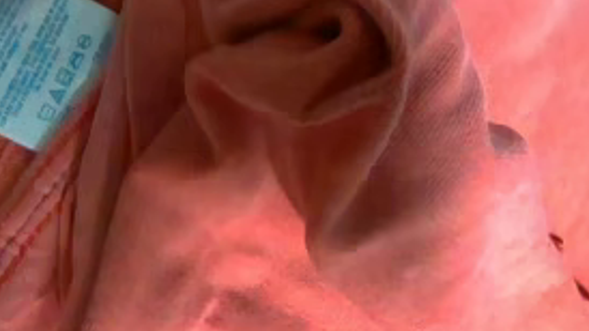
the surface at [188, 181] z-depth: 5.1 inches
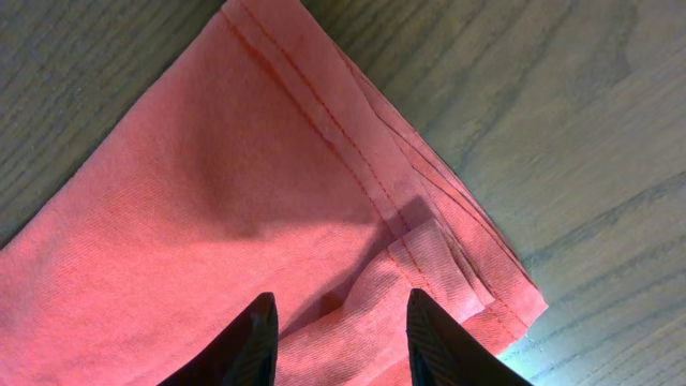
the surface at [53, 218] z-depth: 4.7 inches
